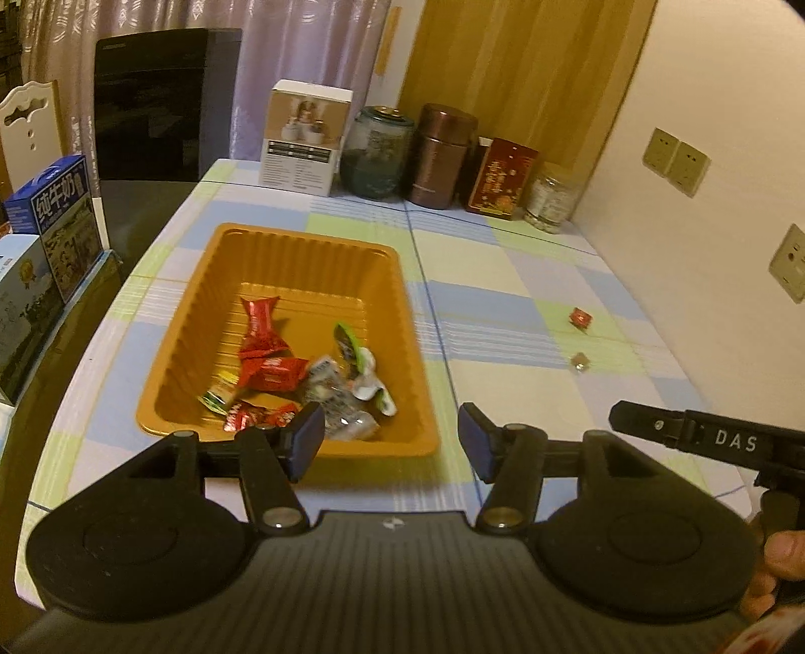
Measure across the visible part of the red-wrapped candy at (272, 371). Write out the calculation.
Actual size ≈ 3.1 cm
Opposite edges: (272, 357), (272, 392)
Apparent size = 392 − 357 = 35 px
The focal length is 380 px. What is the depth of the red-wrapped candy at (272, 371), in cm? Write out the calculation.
Depth = focal length × actual size / apparent size = 380 × 3.1 / 35 = 33.7 cm
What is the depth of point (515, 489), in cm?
6.9
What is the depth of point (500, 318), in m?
0.50
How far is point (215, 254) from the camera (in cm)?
35.5
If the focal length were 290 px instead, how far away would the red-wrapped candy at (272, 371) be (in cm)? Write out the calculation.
Depth = focal length × actual size / apparent size = 290 × 3.1 / 35 = 25.7 cm
